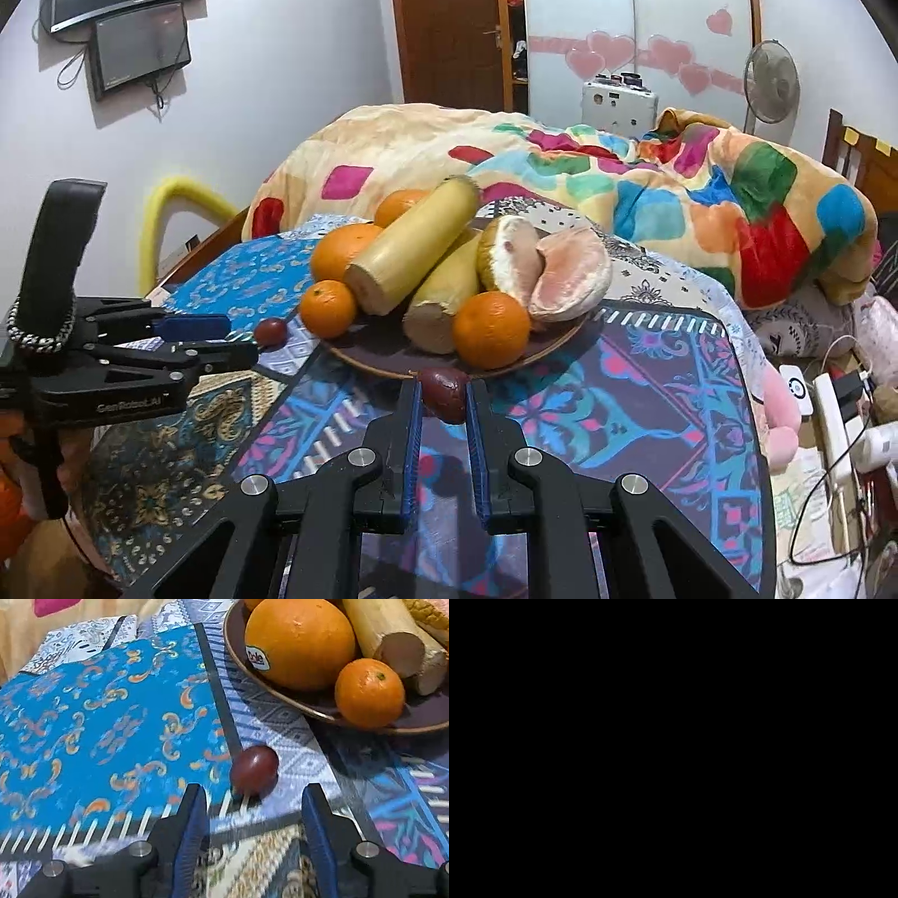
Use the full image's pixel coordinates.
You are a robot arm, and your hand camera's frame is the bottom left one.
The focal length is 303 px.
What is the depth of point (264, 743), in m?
0.160
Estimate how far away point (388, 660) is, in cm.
13.9
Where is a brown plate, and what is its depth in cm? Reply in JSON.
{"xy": [442, 713], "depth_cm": 15.2}
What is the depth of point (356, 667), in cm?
12.9
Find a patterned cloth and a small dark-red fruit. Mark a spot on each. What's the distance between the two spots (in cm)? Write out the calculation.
Patterned cloth: pixel (82, 713), depth: about 17.2 cm
Small dark-red fruit: pixel (253, 770), depth: about 13.5 cm
Offset across the image: about 11.3 cm
Depth offset = 17.2 - 13.5 = 3.7 cm
Straight-line distance = sqrt(offset across the image^2 + depth offset^2) = sqrt(11.3^2 + 3.7^2) = 11.9 cm
